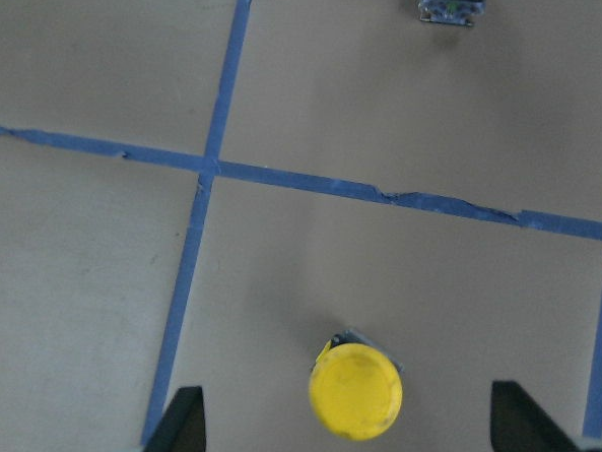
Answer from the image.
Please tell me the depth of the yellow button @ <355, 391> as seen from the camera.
Roughly 8.4 in from the viewpoint.
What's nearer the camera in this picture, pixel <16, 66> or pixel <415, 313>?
Pixel <415, 313>, by the look of it.
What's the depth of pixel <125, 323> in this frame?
Estimated at 11.7 in.
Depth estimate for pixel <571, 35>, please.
Looks like 10.5 in.
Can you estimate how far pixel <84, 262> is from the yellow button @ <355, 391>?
About 7.7 in apart.
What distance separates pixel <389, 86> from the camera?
Depth: 11.2 in.
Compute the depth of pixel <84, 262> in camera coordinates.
Somewhere near 12.1 in.
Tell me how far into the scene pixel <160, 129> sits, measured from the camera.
Looks like 12.1 in.
